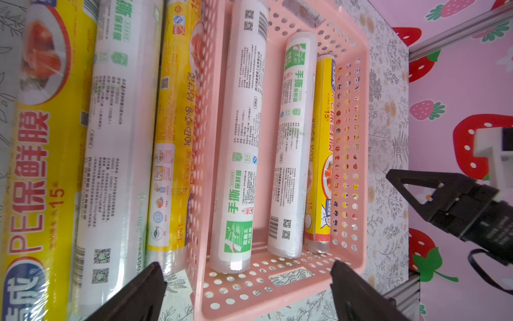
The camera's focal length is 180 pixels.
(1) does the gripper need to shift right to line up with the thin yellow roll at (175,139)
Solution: No
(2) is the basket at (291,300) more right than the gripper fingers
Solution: Yes
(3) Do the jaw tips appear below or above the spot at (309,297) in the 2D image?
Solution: Above
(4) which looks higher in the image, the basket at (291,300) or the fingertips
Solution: The fingertips
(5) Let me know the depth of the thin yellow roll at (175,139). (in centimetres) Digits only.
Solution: 17.1
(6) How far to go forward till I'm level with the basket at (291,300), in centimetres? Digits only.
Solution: 4.4
